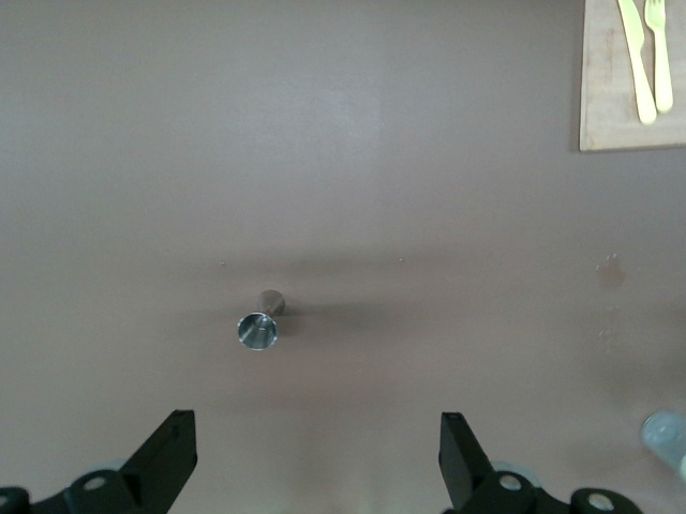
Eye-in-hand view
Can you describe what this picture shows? Two black gripper fingers reach over a smooth grey surface with a small metal cup-like object on it, a board holding a knife and fork in one corner, and part of a clear, bluish object at the edge.
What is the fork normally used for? A fork is normally used for picking up and eating food.
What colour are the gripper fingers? The gripper fingers are black.
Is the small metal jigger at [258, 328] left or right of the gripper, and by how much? Left by 9.7 cm
